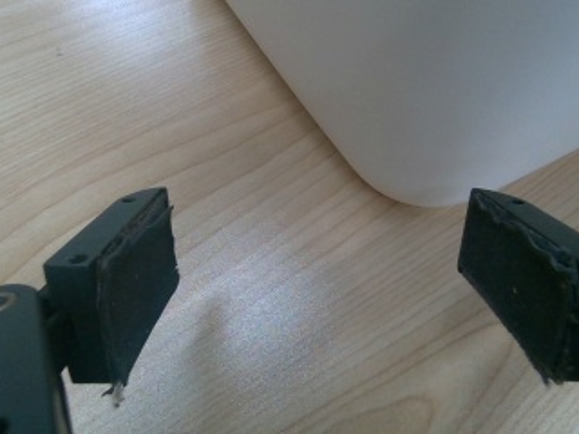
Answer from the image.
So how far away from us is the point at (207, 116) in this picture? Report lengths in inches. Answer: 6.8 in
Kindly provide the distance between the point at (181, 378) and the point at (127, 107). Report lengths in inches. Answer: 4.6 in
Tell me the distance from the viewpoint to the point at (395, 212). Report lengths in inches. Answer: 6.0 in
